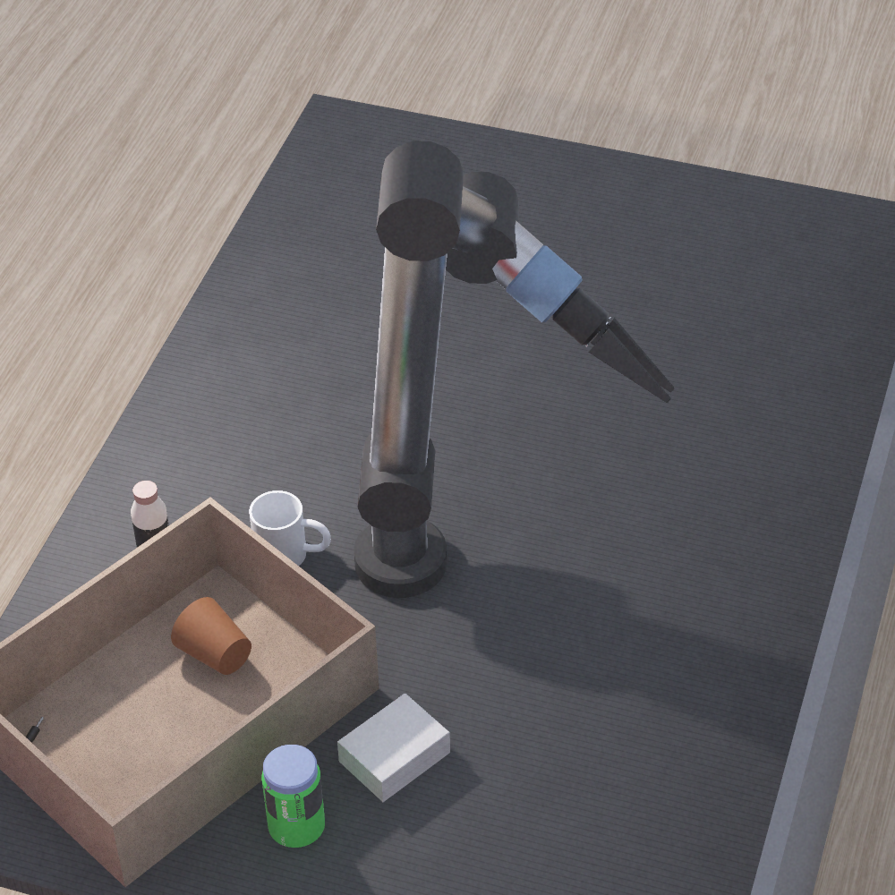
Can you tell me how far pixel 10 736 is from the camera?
2591mm

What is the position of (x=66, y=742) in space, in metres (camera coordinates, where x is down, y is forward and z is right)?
(0.355, 2.717, -0.458)

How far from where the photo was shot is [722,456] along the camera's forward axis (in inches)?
119.44

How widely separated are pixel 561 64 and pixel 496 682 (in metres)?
2.21

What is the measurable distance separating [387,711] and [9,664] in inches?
17.90

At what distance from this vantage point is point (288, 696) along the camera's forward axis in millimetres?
2621

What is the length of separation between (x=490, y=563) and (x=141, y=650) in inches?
18.05

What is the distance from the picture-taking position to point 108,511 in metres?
2.98

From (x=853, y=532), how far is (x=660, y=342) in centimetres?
77.1

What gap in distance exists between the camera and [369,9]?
15.872ft

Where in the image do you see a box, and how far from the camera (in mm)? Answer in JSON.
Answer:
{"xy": [394, 747], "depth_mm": 2655}

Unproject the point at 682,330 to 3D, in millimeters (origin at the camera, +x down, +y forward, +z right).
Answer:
(-166, 3207, 334)

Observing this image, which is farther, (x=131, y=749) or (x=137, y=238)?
(x=137, y=238)

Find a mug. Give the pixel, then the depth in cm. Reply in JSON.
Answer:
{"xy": [285, 524], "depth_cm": 293.2}

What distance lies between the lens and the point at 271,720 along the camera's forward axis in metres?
2.62

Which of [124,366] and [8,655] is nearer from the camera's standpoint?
[8,655]

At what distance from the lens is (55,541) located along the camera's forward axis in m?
2.95

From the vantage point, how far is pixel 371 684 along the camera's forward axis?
9.021ft

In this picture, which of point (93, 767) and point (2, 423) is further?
point (2, 423)
